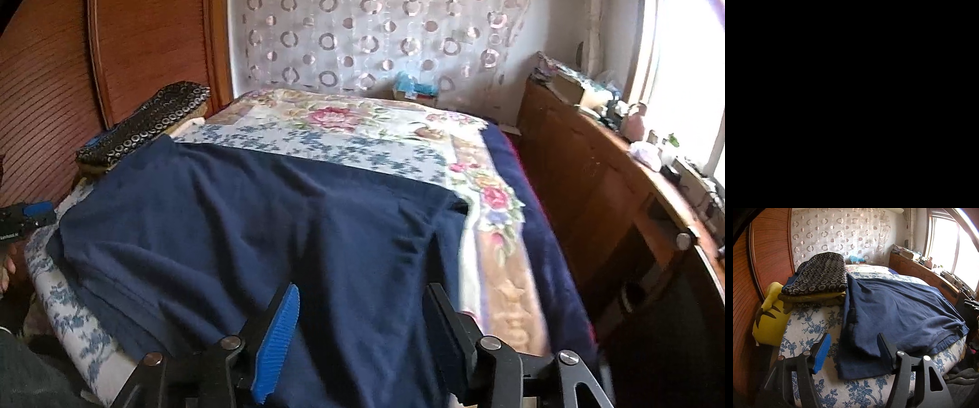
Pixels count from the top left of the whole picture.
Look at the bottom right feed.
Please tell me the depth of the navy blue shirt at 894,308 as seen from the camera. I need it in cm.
About 23.2 centimetres.
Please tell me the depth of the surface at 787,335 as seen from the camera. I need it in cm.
About 15.8 centimetres.
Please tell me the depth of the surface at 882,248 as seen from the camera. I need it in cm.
About 180.8 centimetres.
